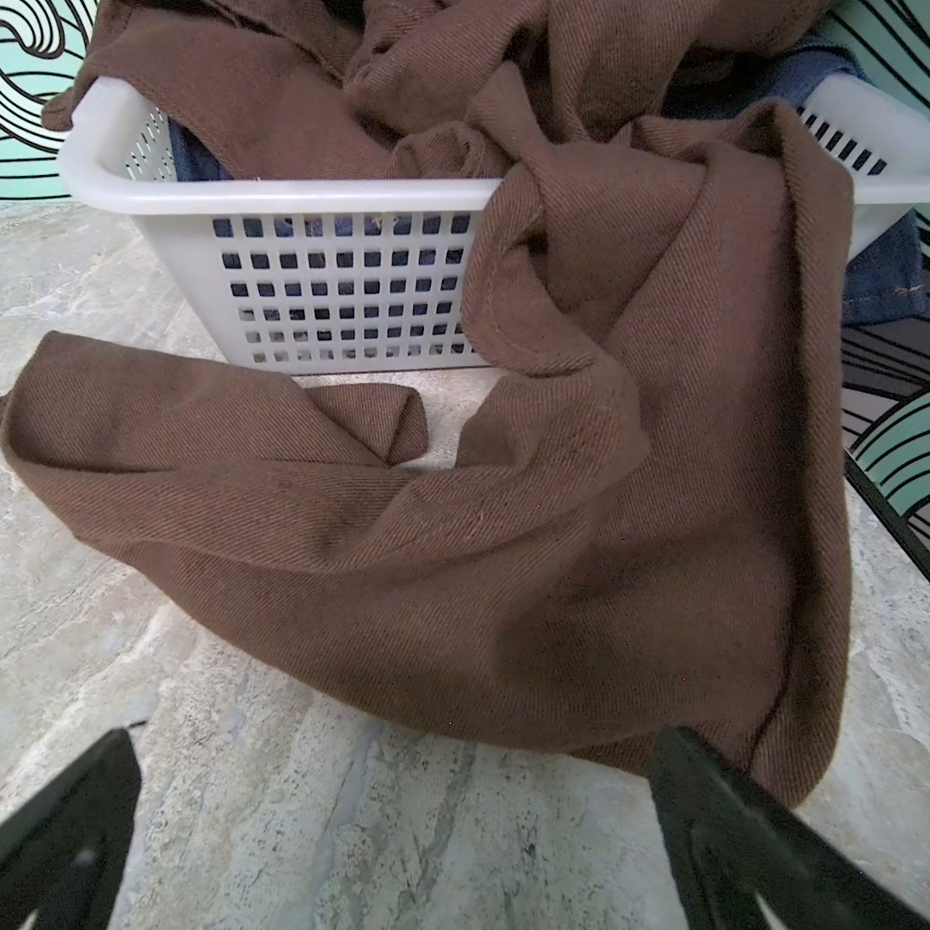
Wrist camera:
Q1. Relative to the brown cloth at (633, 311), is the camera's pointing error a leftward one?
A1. yes

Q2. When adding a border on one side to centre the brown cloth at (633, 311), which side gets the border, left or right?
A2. right

